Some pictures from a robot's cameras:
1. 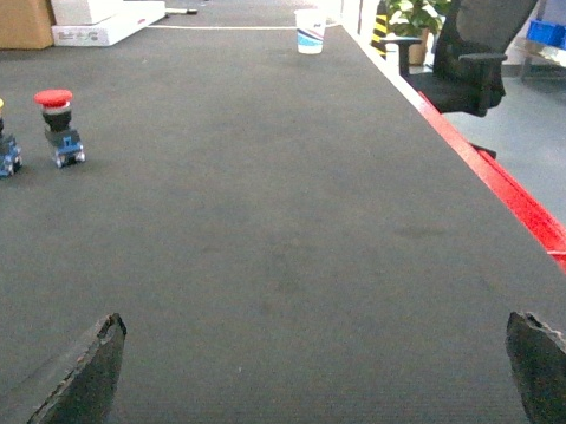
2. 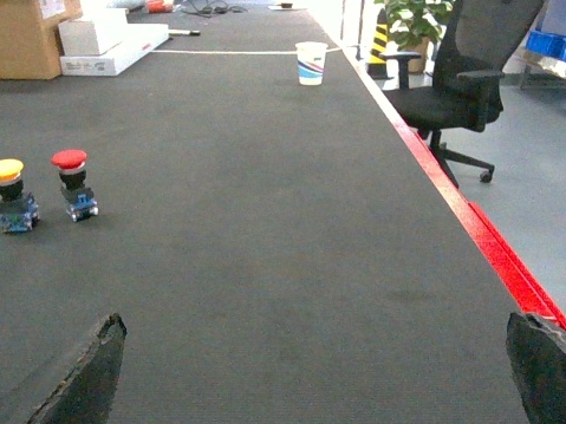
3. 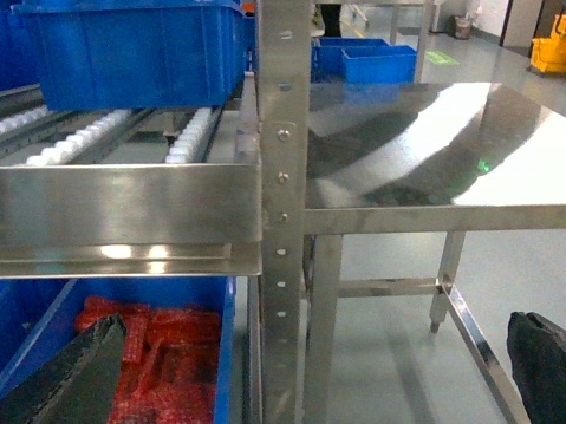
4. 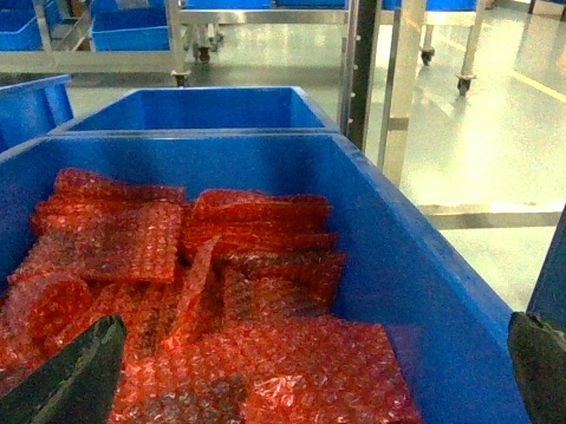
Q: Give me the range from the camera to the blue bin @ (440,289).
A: I'd say 237mm.
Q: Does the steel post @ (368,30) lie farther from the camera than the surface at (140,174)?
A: Yes.
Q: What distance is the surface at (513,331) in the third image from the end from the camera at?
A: 104mm from the camera.
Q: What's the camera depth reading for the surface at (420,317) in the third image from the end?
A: Maybe 435mm.
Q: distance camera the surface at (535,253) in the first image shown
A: I'd estimate 406mm.
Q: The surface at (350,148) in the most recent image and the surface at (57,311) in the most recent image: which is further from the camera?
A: Looks like the surface at (350,148) in the most recent image.
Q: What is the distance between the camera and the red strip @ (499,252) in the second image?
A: About 534mm.
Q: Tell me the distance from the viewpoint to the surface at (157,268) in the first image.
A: Close to 372mm.
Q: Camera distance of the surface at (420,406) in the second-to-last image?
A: The depth is 1275mm.
